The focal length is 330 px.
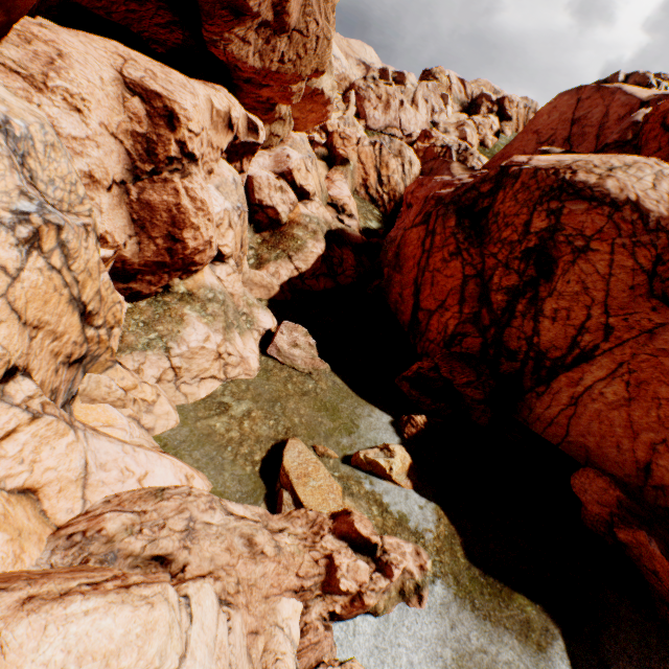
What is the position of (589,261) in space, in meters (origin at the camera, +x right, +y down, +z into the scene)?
(11.10, -3.17, 14.59)

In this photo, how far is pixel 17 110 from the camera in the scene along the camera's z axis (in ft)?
23.0

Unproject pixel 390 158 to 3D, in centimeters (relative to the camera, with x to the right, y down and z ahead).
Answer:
(661, -2083, 3956)

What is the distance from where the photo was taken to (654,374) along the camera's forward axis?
13.4 metres

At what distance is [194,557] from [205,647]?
2726 millimetres

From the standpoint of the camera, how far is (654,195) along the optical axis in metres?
14.1

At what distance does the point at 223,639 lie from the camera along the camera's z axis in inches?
206

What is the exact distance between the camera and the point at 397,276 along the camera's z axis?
24172 millimetres

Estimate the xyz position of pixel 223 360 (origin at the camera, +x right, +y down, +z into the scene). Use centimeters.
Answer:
(-508, 117, 1525)

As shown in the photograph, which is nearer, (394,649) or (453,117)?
(394,649)

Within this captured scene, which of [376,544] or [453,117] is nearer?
[376,544]

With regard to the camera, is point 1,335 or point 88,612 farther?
point 1,335

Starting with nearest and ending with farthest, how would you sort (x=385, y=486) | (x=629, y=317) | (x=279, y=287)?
(x=385, y=486) → (x=629, y=317) → (x=279, y=287)

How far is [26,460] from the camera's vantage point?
6.76 metres

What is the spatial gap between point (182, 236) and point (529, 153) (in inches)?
1658

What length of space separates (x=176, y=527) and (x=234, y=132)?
1722 centimetres

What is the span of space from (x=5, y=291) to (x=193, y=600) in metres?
6.19

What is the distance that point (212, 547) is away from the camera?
24.8 ft

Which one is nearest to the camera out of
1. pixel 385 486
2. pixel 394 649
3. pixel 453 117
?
pixel 394 649

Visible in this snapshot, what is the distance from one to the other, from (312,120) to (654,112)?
24708 mm

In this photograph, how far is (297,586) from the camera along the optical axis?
845 cm

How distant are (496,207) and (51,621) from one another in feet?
68.9

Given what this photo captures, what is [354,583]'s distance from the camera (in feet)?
28.4
